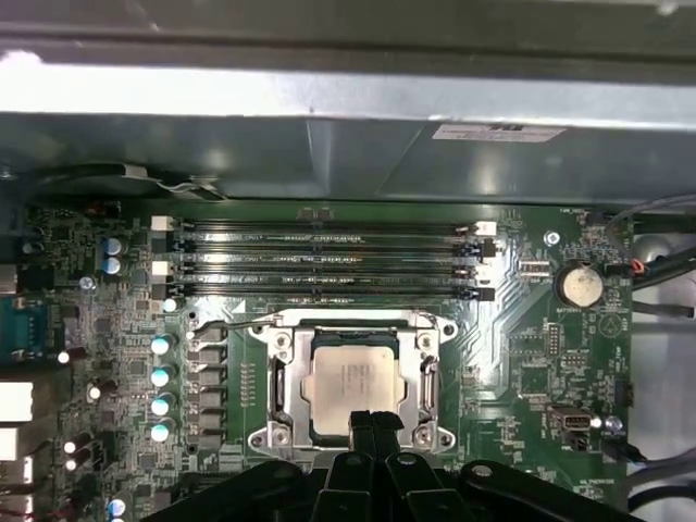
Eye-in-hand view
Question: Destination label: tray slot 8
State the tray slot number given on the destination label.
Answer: The label gives tray slot 8.

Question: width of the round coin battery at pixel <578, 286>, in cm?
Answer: 2.3

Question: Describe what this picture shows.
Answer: A black gripper reaches over a green computer motherboard with a processor in its socket, inside a metal case.

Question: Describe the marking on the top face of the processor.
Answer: It has small lines of faint text on its metal surface.

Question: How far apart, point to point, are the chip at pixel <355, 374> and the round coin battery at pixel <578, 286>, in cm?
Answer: 11.8

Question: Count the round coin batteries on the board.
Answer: One coin battery.

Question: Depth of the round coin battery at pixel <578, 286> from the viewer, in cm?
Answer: 21.2

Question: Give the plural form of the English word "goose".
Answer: The plural of "goose" is "geese".

